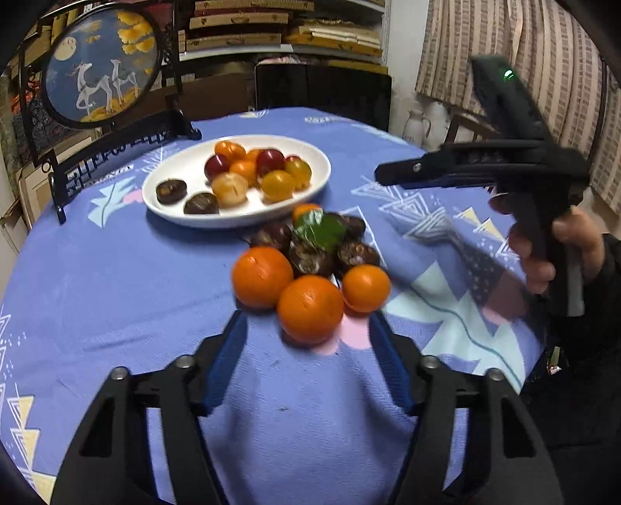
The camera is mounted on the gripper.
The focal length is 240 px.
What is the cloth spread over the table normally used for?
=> Covering and protecting the table
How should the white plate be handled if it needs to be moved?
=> Keep it level and move it slowly so that nothing rolls off.
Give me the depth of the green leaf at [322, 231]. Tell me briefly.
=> About 20.3 centimeters.
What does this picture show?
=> A robot gripper's jaws point toward oranges and dark round fruits on a blue patterned tablecloth, with a white plate of colourful fruits behind them and a person's hand holding a black device at the right.
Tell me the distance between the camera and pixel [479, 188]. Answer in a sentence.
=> Its depth is about 37.0 centimeters.
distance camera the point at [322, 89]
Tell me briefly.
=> Close to 118.5 centimeters.
